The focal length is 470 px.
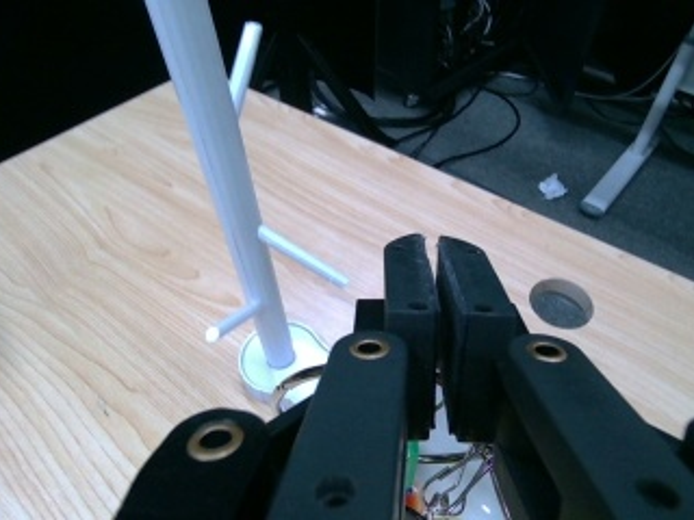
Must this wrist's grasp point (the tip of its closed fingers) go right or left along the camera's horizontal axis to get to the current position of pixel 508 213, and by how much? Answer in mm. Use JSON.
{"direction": "right", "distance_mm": 131}

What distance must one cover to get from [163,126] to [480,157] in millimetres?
1163

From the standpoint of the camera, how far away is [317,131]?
534 mm

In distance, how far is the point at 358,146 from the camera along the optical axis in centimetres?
51.2

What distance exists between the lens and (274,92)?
5.345 feet

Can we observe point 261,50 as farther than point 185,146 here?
Yes

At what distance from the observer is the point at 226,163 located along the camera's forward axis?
8.16 inches

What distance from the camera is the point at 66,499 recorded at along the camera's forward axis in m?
0.30

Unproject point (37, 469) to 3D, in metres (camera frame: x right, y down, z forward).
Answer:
(-0.191, 0.130, 0.311)

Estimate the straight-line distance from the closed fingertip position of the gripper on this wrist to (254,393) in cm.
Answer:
24.2

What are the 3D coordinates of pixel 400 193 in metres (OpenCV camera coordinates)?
(0.053, -0.064, 0.457)

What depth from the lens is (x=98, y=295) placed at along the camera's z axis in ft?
1.32

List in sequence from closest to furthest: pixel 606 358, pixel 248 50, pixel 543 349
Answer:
pixel 543 349 → pixel 248 50 → pixel 606 358

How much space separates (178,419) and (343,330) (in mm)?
126

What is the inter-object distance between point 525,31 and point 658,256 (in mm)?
1031

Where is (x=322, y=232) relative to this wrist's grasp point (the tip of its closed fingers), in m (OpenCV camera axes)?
(-0.041, -0.031, 0.320)

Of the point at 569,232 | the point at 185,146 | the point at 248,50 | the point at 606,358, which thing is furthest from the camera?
the point at 185,146

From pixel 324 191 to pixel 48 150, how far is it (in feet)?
1.03

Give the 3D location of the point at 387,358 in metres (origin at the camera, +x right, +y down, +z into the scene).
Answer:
(0.006, 0.015, 0.070)

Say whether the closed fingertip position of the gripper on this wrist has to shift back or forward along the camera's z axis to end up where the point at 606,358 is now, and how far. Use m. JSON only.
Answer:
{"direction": "forward", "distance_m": 0.213}

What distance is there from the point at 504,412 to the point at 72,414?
1.121ft

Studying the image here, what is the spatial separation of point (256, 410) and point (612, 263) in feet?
1.01

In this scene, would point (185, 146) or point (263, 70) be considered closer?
point (185, 146)

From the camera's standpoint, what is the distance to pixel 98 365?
1.175 ft

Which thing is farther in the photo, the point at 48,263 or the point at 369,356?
the point at 48,263

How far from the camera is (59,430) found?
0.33 metres

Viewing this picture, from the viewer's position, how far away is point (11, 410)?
34.0 cm
